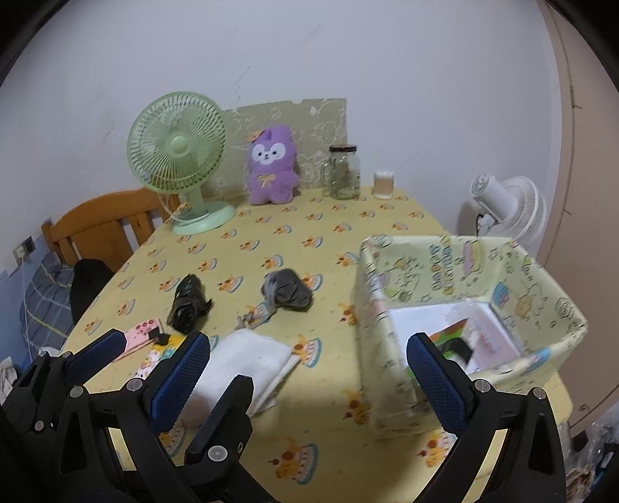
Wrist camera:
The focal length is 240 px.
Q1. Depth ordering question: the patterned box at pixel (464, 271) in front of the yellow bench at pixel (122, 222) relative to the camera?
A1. yes

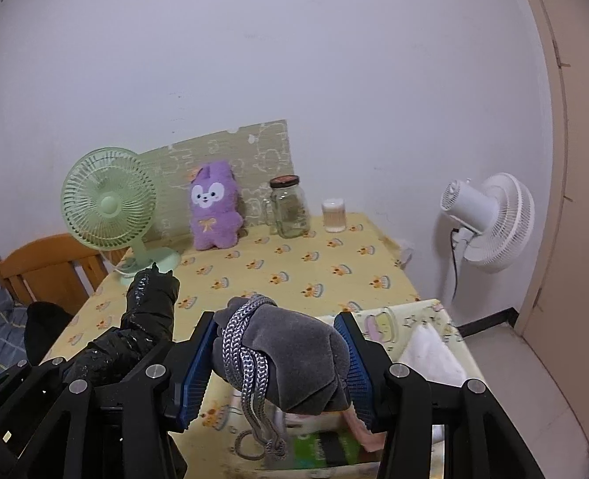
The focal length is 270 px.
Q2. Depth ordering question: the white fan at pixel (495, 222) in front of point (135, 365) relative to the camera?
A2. no

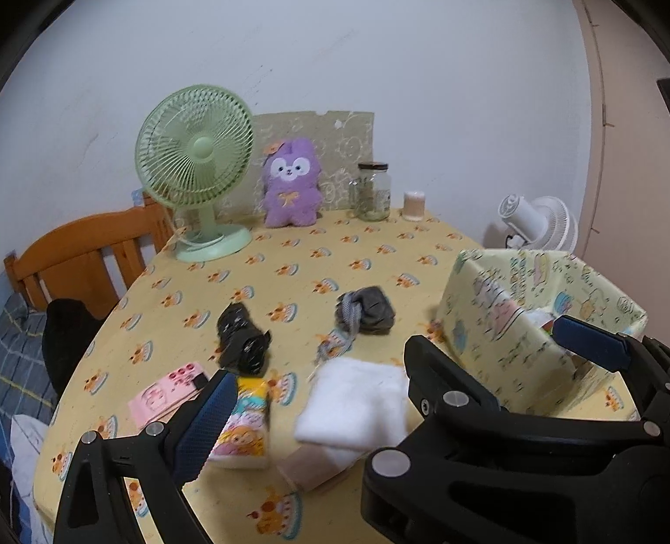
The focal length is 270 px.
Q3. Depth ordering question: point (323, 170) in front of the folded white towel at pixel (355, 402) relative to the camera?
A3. no

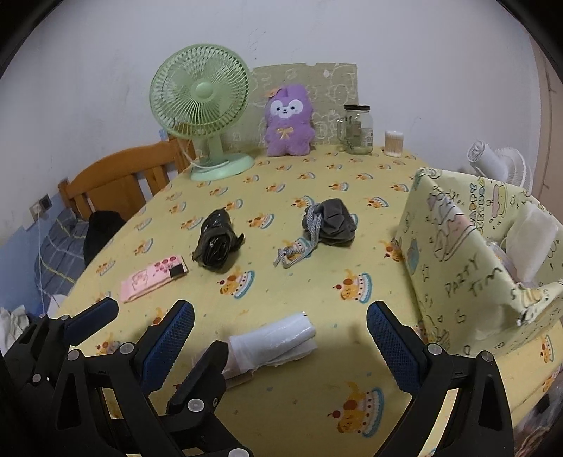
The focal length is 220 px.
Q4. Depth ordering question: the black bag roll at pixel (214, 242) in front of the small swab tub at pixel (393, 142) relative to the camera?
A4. yes

